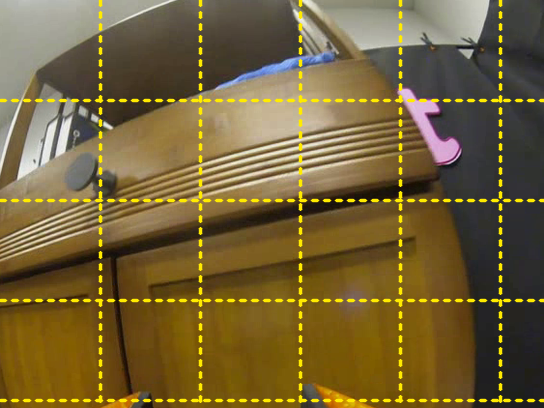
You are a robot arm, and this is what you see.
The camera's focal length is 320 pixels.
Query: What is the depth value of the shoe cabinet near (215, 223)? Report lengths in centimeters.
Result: approx. 23.1 centimetres
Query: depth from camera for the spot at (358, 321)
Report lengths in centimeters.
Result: approx. 19.0 centimetres
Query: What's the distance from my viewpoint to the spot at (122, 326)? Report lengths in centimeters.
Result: approx. 21.5 centimetres
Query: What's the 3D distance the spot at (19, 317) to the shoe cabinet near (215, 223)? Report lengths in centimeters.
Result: approx. 26.3 centimetres
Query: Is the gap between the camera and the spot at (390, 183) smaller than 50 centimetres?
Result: yes
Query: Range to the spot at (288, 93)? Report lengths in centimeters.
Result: approx. 25.8 centimetres
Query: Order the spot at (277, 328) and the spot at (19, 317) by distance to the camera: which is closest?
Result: the spot at (277, 328)
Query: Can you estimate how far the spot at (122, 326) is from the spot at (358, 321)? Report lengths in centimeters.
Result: approx. 18.8 centimetres
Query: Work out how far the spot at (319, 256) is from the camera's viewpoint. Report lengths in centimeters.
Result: approx. 21.0 centimetres
